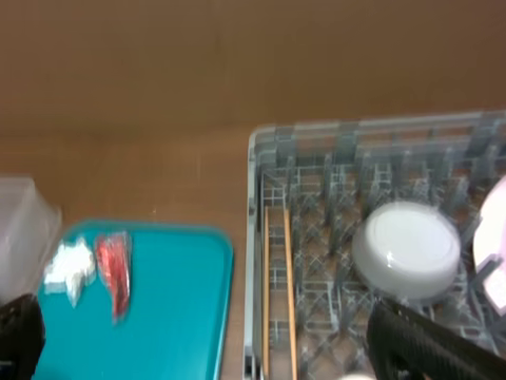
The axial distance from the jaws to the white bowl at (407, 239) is 25.9 cm.
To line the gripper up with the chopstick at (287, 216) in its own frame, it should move 12.4 cm to the right and 18.3 cm down.
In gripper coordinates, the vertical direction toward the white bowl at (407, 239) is down.
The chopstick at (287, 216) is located 44.3 cm from the end effector's fingertips.
